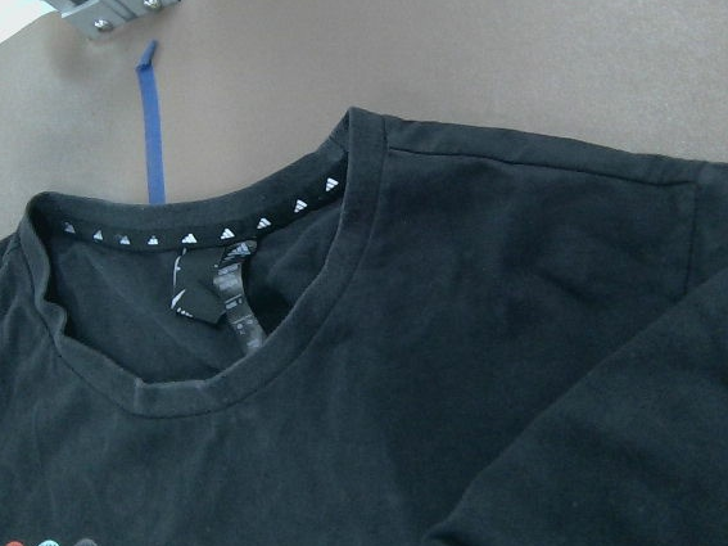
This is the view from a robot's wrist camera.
The direct distance between the surface at (111,77) and the surface at (252,280) works out to 158 millimeters.
The estimated depth of the surface at (388,157) from the camera is 252 millimeters.
Out of the surface at (578,320) and the surface at (111,77), the one further from the camera is the surface at (111,77).
The range from the camera to the surface at (577,162) is 229 millimeters.
The surface at (252,280) is at a depth of 269 millimeters.
